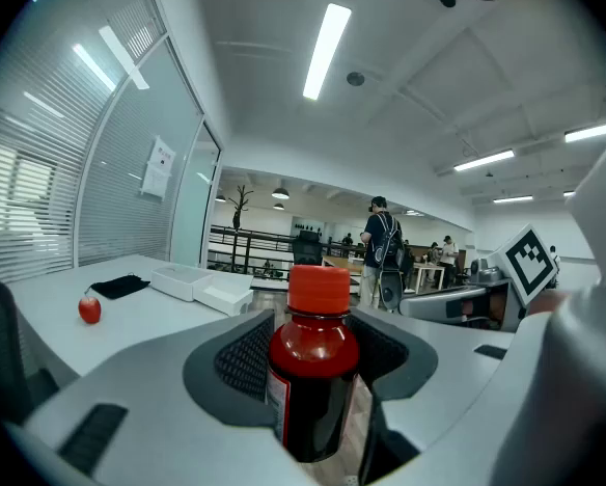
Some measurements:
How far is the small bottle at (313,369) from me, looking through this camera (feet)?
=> 0.2 feet
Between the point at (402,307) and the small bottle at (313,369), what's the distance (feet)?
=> 0.5 feet
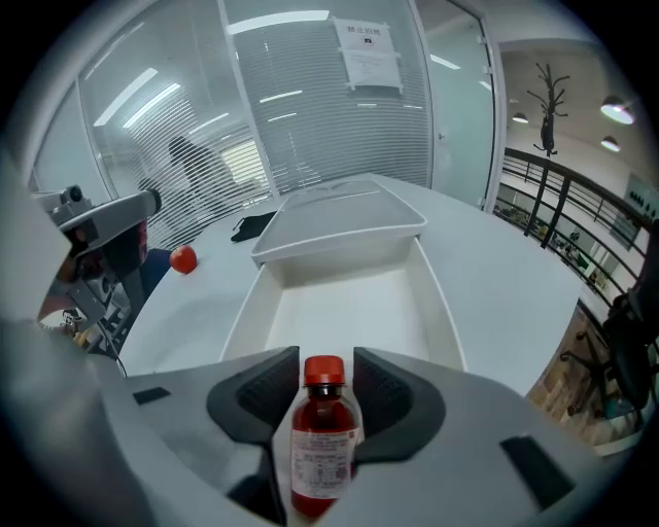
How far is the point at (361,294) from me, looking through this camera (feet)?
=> 0.6 feet
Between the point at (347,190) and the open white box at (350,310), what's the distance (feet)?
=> 0.7 feet
